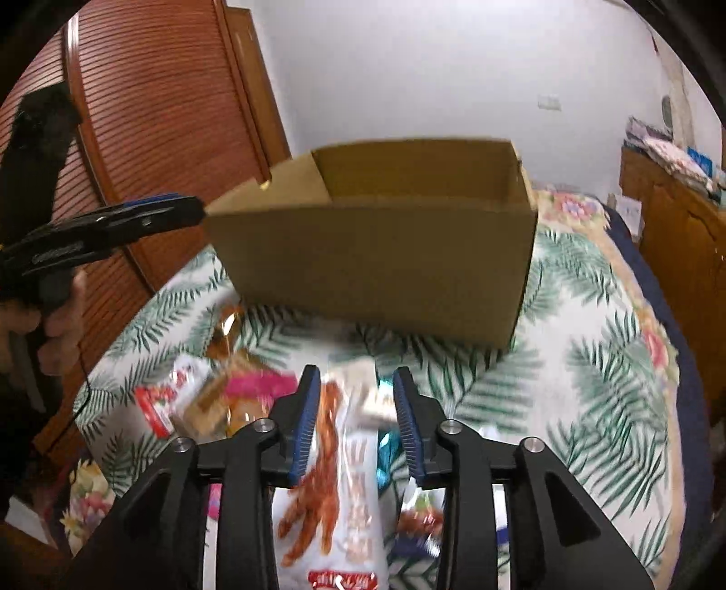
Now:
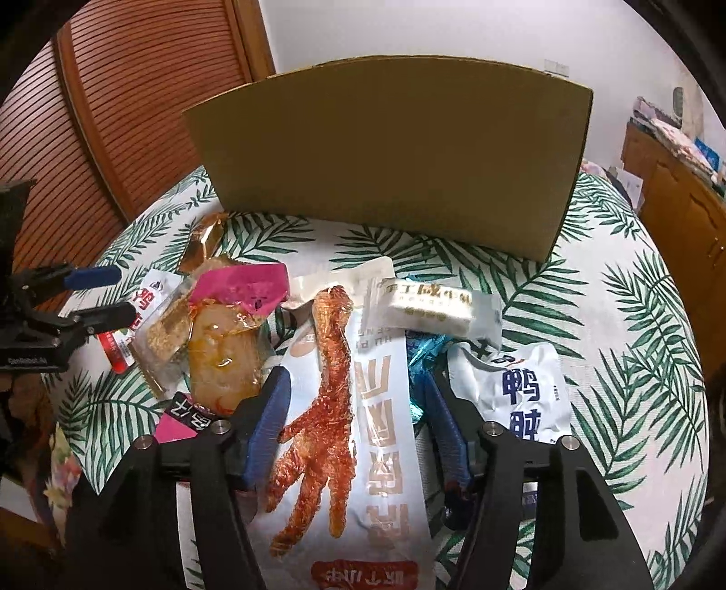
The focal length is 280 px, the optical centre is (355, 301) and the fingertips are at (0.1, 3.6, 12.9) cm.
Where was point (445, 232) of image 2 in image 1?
[423, 327]
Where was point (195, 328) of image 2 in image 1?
[230, 416]
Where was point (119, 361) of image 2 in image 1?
[159, 426]
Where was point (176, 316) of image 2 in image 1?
[210, 400]
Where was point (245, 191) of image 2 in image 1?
[258, 287]
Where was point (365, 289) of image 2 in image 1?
[352, 385]
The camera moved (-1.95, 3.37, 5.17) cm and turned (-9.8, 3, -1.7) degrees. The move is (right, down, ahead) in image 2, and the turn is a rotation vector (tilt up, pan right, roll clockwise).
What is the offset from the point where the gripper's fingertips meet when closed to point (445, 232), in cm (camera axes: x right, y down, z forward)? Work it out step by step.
Same point in image 1: (423, 327)
Lens distortion: too large to triangulate
Depth by eye ~ 18.3 cm
Right of the camera ~ 6.2 cm
Down from the camera ~ -4.8 cm
From the fingertips = (right, down, depth) - fingertips = (6.2, -4.8, 18.3) - (0.1, 3.6, 12.9) = (6.1, -8.4, 5.4) cm
Between the fingers? no
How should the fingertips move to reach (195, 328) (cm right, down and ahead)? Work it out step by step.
Same point in image 1: (230, 416)
Lens distortion: too large to triangulate
Depth by eye ~ 11.7 cm
Right of the camera ~ -7.6 cm
Down from the camera ~ 1.3 cm
From the fingertips = (right, down, depth) - fingertips = (-7.6, 1.3, 11.7) - (0.1, 3.6, 12.9) = (-7.7, -2.3, -1.2) cm
Between the fingers? no
